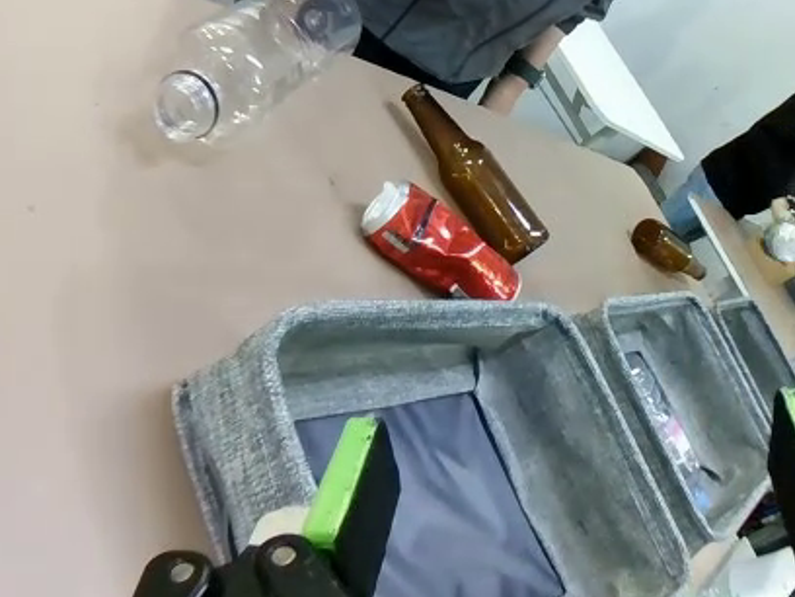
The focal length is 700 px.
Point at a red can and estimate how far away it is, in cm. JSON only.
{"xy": [412, 227], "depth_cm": 49.9}
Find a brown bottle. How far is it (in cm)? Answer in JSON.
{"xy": [490, 199], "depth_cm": 62.3}
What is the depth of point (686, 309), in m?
0.768
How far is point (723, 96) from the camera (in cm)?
408.8
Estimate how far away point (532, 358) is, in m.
0.505
